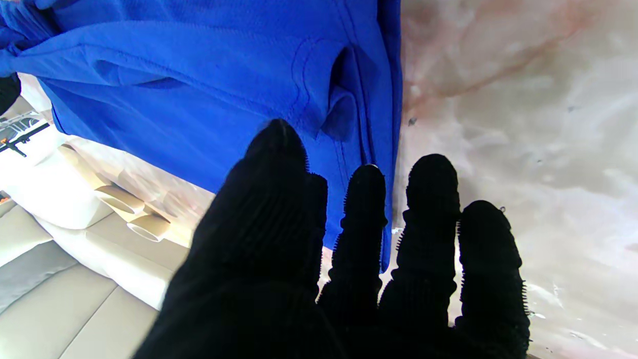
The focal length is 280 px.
(1) Estimate the real-world distance between pixel (521, 319) and pixel (575, 131).
A) 75 millimeters B) 50 millimeters C) 33 millimeters D) 113 millimeters
Solution: A
(2) Estimate the real-world distance between pixel (62, 241) and pixel (177, 222).
A) 300 millimeters B) 608 millimeters
Solution: A
(3) Estimate the real-world distance between pixel (454, 18) and pixel (392, 114).
A) 48 millimeters B) 103 millimeters
Solution: A
(4) Please tell me the depth of pixel (177, 222) as seen from the camera.
A) 680 millimeters B) 406 millimeters C) 243 millimeters
Solution: A
(5) ok so pixel (117, 232) and pixel (521, 319), which one is further away from the camera in this shot
A) pixel (117, 232) B) pixel (521, 319)
Solution: A
(6) What is the range offset of pixel (392, 114) behind pixel (454, 18)?
A) 37 millimeters B) 57 millimeters C) 86 millimeters D) 131 millimeters
Solution: A
